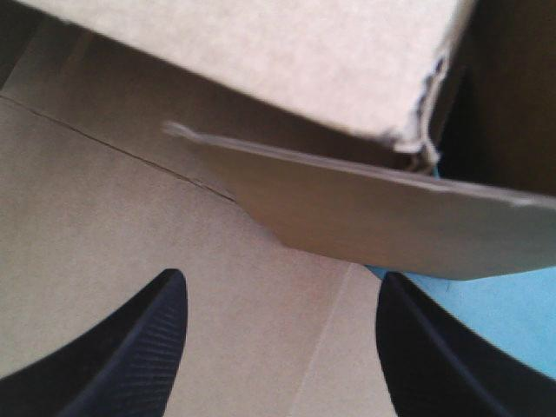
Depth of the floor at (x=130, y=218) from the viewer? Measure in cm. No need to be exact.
Relative to the camera, the floor at (x=130, y=218) sits at a depth of 28 cm.
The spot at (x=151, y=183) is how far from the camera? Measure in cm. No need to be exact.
The camera is separated from the spot at (x=151, y=183) by 28 cm.
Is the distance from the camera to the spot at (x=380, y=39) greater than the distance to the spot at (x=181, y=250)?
No
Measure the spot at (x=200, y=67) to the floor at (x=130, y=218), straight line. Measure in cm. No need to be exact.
The spot at (x=200, y=67) and the floor at (x=130, y=218) are 22 cm apart.
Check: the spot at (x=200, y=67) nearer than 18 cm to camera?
Yes
